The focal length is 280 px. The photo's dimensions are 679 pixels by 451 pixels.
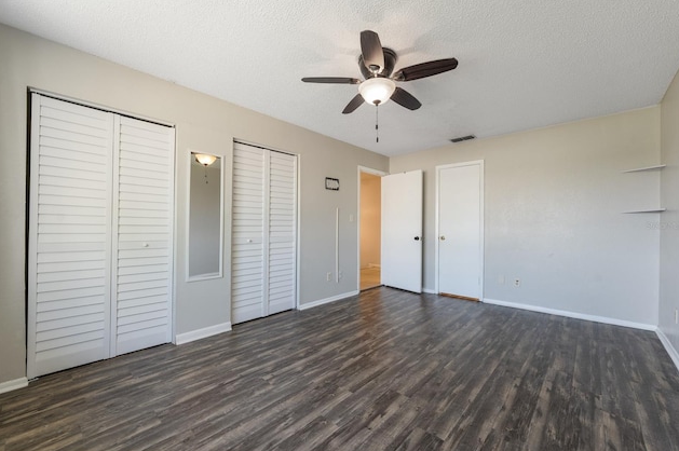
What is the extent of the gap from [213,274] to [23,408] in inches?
59.8

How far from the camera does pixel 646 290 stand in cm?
313

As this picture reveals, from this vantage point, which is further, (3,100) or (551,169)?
(551,169)

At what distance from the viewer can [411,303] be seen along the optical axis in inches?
164

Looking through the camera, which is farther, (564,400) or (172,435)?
(564,400)

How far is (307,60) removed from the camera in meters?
2.27

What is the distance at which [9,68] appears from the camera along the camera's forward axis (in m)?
1.94

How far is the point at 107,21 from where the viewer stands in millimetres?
1876

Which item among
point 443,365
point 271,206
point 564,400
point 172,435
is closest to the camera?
point 172,435

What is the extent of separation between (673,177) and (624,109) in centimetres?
101

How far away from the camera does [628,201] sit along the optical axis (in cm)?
321

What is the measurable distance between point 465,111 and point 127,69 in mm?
3392

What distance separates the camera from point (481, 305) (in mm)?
4055

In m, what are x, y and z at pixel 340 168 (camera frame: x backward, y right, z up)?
(-4.40, 0.02, 0.89)

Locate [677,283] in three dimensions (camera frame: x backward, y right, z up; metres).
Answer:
(-2.44, 2.94, -0.50)

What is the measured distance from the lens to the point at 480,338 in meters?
2.92

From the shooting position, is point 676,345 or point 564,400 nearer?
point 564,400

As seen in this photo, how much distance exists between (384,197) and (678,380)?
13.1 feet

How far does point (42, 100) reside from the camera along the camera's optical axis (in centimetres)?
209

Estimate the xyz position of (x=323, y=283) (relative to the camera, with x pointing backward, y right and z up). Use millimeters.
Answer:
(-4152, -240, -857)

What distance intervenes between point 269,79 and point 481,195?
3.43 m

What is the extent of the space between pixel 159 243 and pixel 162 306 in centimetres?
61

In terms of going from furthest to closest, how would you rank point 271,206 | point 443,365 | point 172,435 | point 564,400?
point 271,206 → point 443,365 → point 564,400 → point 172,435
